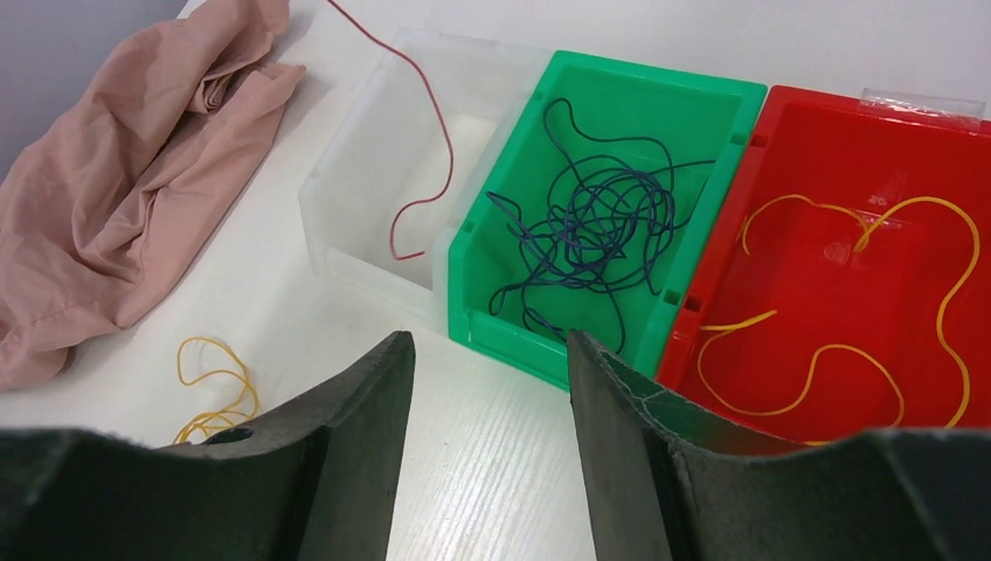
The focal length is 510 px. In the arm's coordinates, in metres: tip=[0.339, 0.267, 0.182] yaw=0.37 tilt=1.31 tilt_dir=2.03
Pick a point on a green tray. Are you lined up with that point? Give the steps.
Green tray: at (683, 108)
Spot straight below the gripper: (575, 419)
Error right in the picture ≈ 0.079 m
Error up in the picture ≈ 0.158 m
Picture right, in the arm's axes = (cos(yaw), sin(yaw)) = (cos(0.37), sin(0.37)) = (0.932, 0.362)
Picture up, in the arm's axes = (-sin(yaw), cos(yaw)) = (-0.362, 0.932)
Move = error right × picture right + error up × picture up = 0.079 × (0.932, 0.362) + 0.158 × (-0.362, 0.932) = (0.016, 0.176) m
Goal = tip + move = (0.339, 0.267) + (0.016, 0.176) = (0.355, 0.443) m
Length of the move = √(0.016² + 0.176²) = 0.177 m
Lined up (within 0.02 m)? 0.177 ≥ 0.02, so no
